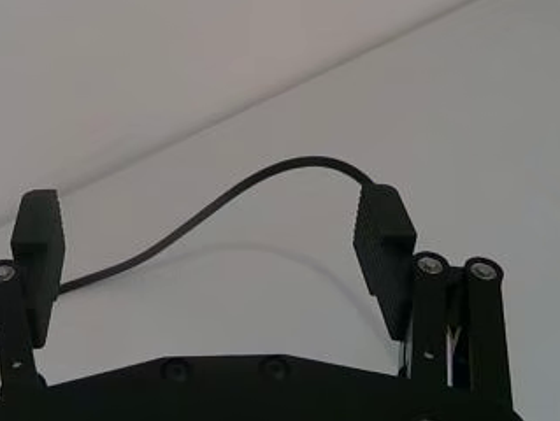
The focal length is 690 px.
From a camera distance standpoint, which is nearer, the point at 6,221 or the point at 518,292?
the point at 518,292

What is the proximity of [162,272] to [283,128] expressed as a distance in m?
0.152

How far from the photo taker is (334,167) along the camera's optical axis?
43.0 centimetres

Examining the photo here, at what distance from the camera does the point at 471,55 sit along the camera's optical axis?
1.758 ft

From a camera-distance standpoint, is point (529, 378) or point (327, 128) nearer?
point (529, 378)

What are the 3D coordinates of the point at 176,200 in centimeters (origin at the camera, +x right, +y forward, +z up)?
(-6.4, 42.6, 0.6)

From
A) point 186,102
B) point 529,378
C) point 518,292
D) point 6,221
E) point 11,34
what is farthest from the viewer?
point 186,102

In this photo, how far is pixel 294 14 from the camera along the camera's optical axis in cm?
50.2

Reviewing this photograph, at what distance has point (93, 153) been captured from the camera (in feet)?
1.454

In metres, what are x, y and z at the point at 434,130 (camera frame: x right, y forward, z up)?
(0.097, 0.450, 0.051)

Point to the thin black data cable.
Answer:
(292, 164)

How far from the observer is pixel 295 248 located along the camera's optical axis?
0.378 metres

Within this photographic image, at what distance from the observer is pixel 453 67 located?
0.523 m

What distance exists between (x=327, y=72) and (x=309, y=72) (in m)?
0.014

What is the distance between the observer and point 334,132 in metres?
0.466

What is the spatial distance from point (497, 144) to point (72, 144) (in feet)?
0.855

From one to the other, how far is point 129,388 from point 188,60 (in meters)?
0.370

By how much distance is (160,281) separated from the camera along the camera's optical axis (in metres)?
0.367
